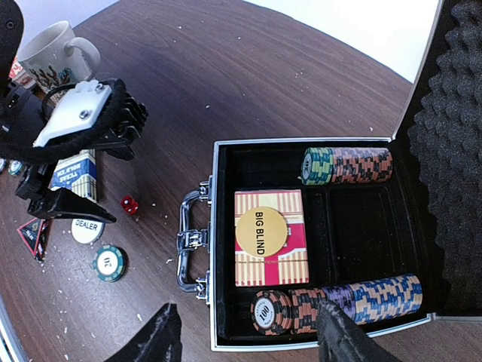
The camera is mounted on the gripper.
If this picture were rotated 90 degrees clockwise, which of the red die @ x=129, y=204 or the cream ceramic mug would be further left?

the red die

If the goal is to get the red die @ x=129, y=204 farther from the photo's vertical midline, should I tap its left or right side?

right

